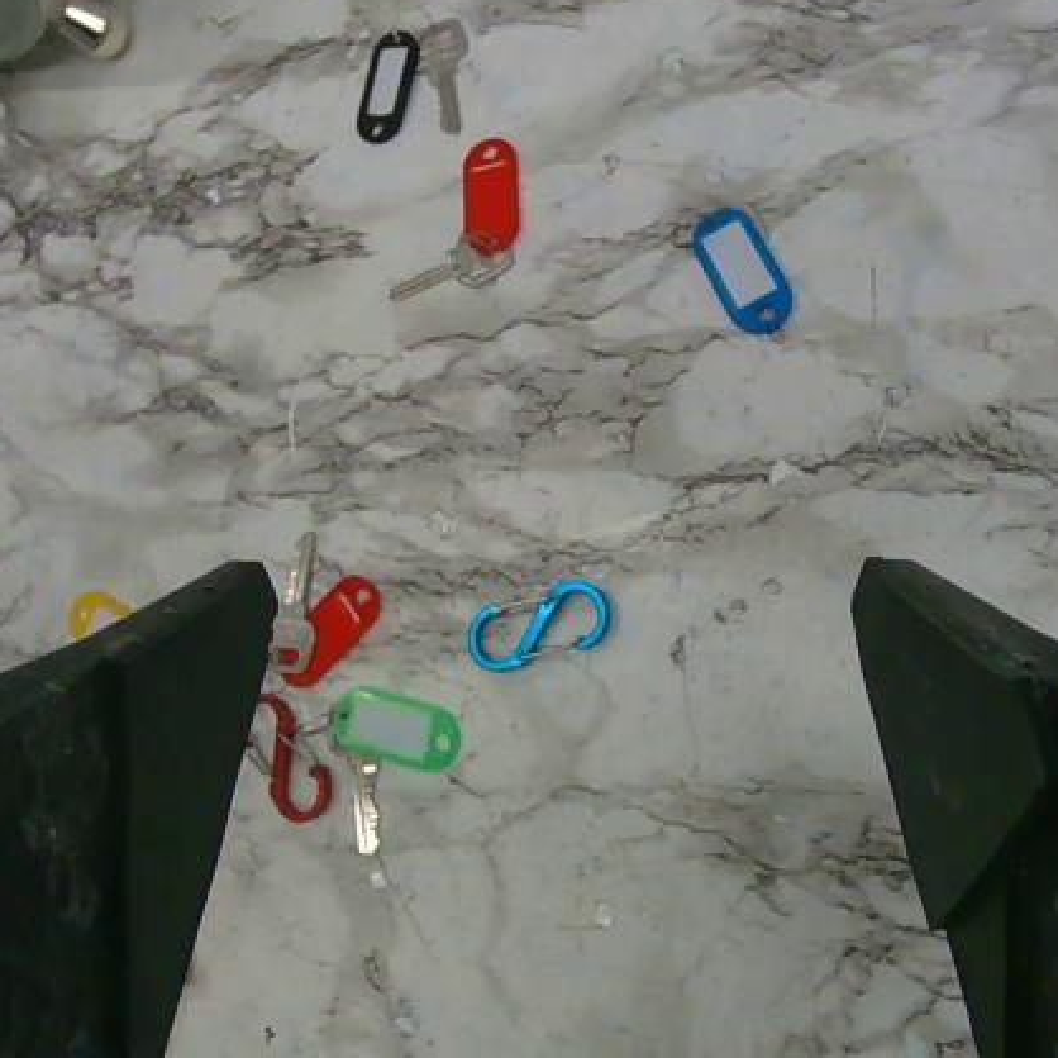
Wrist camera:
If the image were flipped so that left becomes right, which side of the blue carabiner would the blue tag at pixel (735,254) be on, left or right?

left

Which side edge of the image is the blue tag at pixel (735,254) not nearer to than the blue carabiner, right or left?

left

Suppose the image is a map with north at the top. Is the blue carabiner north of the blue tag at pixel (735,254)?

no

